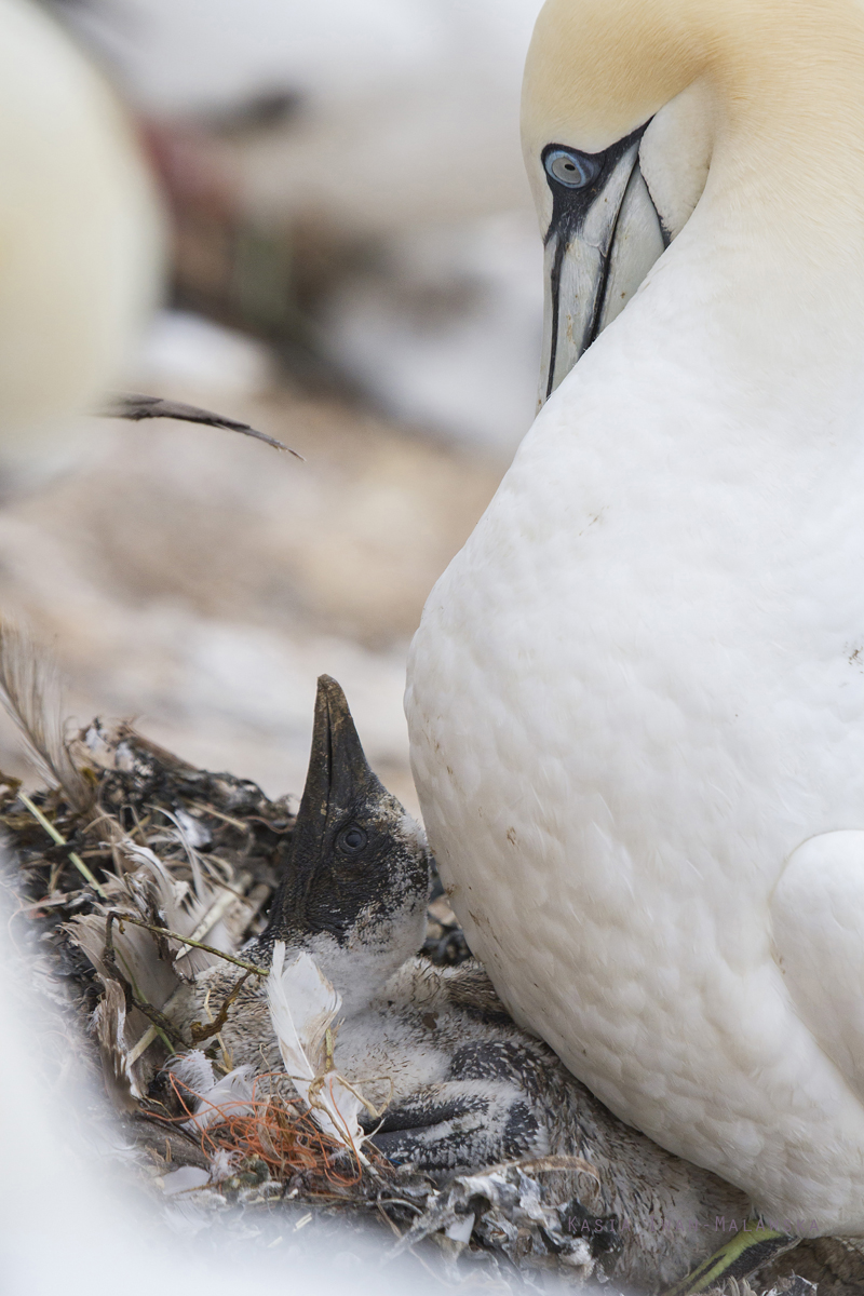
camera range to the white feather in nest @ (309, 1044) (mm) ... 567
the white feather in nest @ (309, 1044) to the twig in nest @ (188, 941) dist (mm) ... 57
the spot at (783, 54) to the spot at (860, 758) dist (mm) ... 232
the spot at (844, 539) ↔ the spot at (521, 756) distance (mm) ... 129
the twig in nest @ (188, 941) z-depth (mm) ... 585
